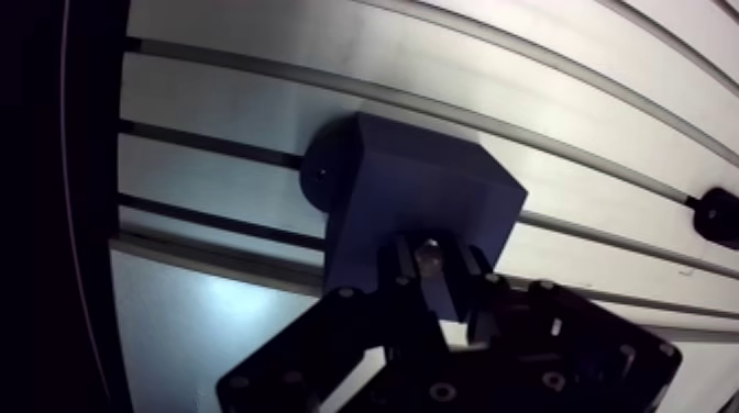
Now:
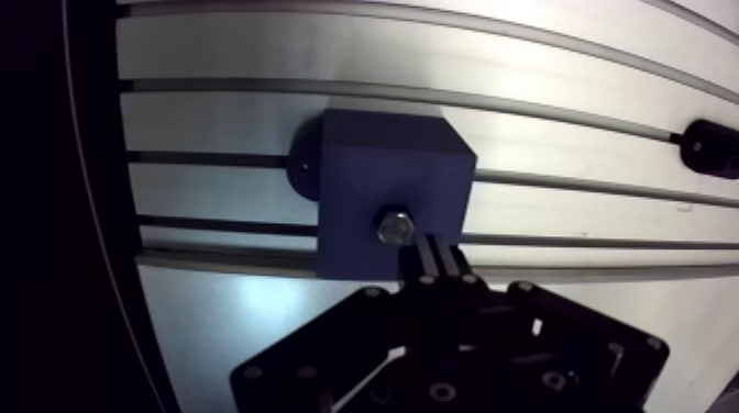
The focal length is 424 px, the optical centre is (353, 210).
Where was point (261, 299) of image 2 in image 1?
[242, 306]
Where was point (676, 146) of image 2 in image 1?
[691, 210]
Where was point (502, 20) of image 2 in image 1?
[556, 52]
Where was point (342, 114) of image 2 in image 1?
[374, 121]
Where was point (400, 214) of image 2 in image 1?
[433, 242]
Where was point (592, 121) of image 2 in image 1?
[619, 172]
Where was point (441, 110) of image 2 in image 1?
[478, 135]
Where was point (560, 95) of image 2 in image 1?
[596, 140]
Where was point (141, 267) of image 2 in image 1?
[113, 251]
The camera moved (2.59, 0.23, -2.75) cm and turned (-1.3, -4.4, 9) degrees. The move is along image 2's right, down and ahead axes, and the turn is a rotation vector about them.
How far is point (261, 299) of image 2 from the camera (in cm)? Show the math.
Same point in image 1: (242, 306)
Lens distortion: small
With the camera's turn undone = (242, 306) rotated by (1.3, 4.4, -9) degrees = (292, 308)
Parallax in x = 292 - 261 = 31 px
Pixels from centre = 292 - 353 = -61 px
Depth = (focal length · move right - pixels from centre · move ahead) / parallax = (424 · 2.59 - (-61) · (-2.75)) / 31 = (1098.16 - 167.75) / 31 = 930.41 / 31 = 30.0 cm
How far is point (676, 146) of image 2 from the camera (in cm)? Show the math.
Same point in image 1: (691, 210)
Lens distortion: too large to triangulate
Depth ≈ 26.7 cm
